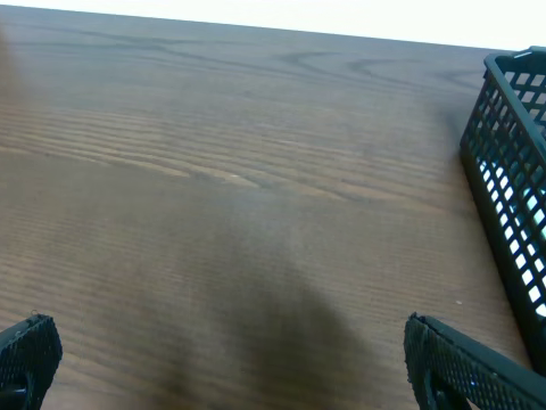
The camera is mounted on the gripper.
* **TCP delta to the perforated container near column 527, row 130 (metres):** 0.19 to the right, then 0.01 up, then 0.16 forward
